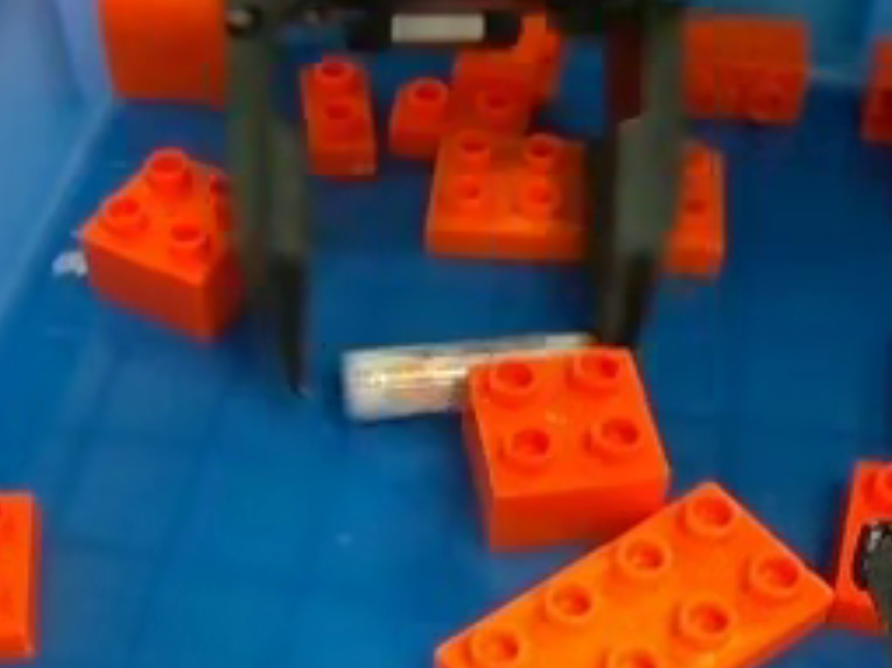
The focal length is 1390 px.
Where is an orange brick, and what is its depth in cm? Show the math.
Pixel: (564, 445)
Opposite edges: (469, 460), (660, 436)
Size in pixels = √((660 − 469)² + (460 − 436)²) = 193 px
Actual size ≈ 3.2 cm
Depth = focal length × actual size / size in pixels = 1390 × 3.2 / 193 = 23.0 cm
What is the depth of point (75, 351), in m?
0.280
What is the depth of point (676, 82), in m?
0.259
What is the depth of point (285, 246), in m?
0.258
